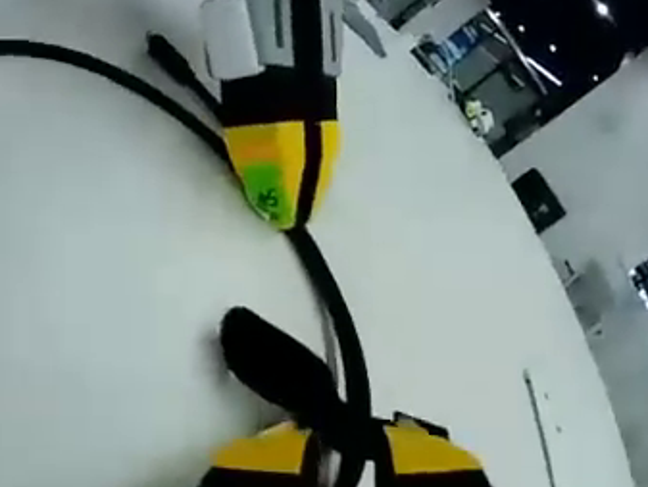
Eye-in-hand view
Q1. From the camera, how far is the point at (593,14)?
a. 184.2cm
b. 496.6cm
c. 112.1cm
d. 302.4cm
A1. d.

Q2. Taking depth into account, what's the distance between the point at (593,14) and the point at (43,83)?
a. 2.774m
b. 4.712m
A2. b.

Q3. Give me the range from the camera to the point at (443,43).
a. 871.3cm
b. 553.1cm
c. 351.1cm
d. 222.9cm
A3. b.

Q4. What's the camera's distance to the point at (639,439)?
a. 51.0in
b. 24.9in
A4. b.

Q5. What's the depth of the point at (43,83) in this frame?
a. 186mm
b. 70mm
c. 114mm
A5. c.

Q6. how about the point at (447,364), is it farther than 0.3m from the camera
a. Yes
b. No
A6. b.

